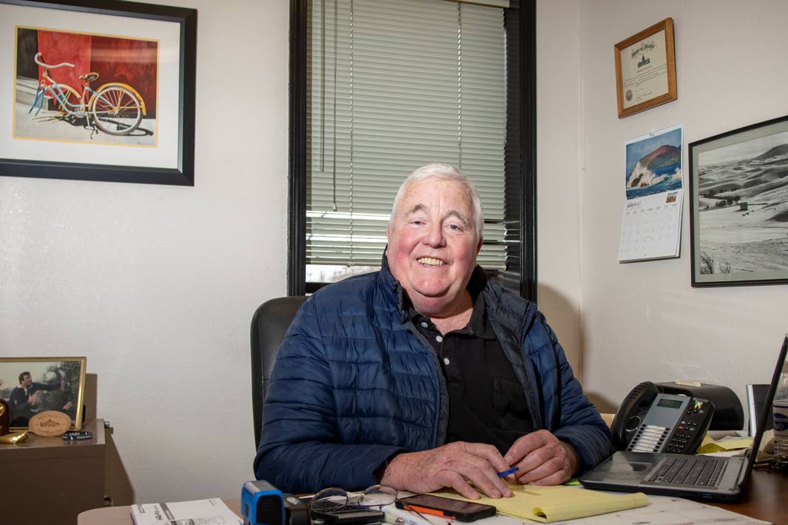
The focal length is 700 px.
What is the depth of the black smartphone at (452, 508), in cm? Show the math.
Edges: (398, 498), (492, 516)
True span parallel to the image plane: about 13.3 cm
Span in pixels = sqrt((492 - 398)^2 + (516 - 498)^2) = 96 px
Depth = focal length * true span / span in pixels = 700 * 13.3 / 96 = 97.0 cm
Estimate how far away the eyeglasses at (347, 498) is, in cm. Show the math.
Edges: (309, 501), (397, 496)
True span parallel to the image plane: about 13.3 cm
Span in pixels = sqrt((397 - 309)^2 + (501 - 496)^2) = 88 px
Depth = focal length * true span / span in pixels = 700 * 13.3 / 88 = 105.8 cm
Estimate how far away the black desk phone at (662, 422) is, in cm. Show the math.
Edges: (614, 417), (712, 417)
True span parallel to the image plane: about 21.4 cm
Span in pixels = 712 - 614 = 98 px
Depth = focal length * true span / span in pixels = 700 * 21.4 / 98 = 152.9 cm
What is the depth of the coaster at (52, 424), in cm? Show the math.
Edges: (28, 423), (71, 423)
True span parallel to the image plane: about 12.5 cm
Span in pixels = 71 - 28 = 43 px
Depth = focal length * true span / span in pixels = 700 * 12.5 / 43 = 203.5 cm
